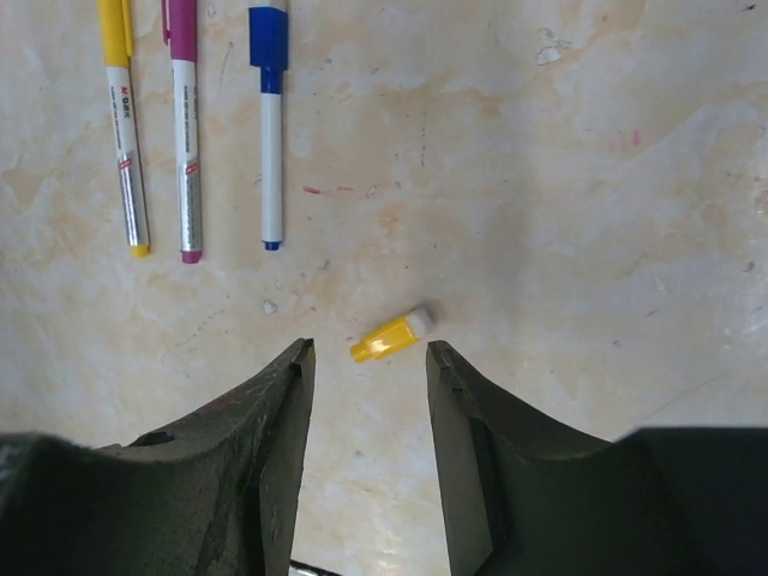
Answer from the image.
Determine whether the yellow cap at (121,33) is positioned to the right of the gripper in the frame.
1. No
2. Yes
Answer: 1
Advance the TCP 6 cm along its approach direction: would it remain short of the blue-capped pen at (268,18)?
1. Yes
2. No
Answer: 1
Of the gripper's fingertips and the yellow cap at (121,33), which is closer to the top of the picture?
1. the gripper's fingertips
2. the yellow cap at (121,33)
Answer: 2
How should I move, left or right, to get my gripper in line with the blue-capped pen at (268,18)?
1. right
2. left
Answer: 2
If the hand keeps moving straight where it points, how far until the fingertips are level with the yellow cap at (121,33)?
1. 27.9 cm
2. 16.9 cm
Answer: 2
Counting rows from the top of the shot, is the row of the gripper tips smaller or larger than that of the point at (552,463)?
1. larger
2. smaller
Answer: 2
